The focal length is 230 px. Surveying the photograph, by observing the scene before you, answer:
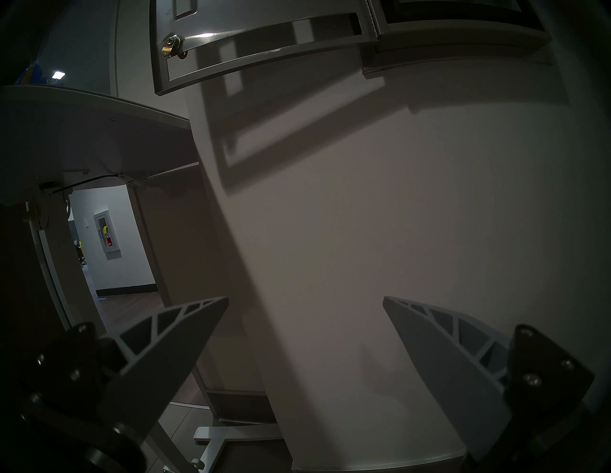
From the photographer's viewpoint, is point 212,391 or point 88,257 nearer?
point 212,391

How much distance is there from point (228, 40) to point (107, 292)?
402.1 centimetres

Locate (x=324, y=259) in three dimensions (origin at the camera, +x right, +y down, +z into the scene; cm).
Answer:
(3.3, 3.5, 37.5)

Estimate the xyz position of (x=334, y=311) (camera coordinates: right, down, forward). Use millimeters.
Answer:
(52, 126, 392)

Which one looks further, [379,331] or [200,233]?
[200,233]

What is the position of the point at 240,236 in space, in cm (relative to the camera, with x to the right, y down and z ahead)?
(-10.9, -0.2, 38.9)

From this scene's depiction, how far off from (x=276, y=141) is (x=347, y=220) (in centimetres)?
16.2

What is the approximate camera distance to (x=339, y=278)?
378 millimetres

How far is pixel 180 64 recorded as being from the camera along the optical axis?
272mm

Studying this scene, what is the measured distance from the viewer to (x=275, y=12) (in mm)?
255

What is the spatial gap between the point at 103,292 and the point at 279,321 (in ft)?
13.017

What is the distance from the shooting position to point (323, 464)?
0.498 m

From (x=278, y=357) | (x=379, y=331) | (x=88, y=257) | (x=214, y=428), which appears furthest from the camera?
(x=88, y=257)

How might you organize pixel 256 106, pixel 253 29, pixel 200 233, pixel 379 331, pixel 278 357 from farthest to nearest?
pixel 200 233
pixel 278 357
pixel 379 331
pixel 256 106
pixel 253 29

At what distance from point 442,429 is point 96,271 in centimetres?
416.9

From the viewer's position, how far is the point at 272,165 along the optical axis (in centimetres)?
35.4

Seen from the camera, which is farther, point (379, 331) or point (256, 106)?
point (379, 331)

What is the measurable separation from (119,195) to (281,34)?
10.500 feet

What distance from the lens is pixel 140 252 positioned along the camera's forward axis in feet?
8.831

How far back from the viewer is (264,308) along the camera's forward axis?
1.355ft

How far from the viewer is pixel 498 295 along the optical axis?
34.1cm

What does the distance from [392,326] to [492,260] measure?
0.195 metres

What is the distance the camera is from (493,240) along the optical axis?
1.068 ft
